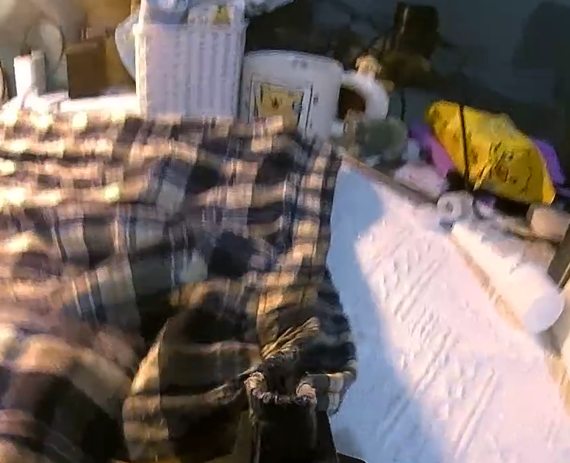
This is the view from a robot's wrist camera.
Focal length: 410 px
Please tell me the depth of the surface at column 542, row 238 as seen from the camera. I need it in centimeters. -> 31.5 cm
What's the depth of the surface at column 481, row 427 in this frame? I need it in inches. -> 6.4 in
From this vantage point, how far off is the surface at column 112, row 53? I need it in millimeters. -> 409 mm
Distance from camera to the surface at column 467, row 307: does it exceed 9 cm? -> yes
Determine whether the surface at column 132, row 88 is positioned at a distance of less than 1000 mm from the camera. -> yes
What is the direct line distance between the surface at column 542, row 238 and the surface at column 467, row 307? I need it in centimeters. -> 14.9 cm
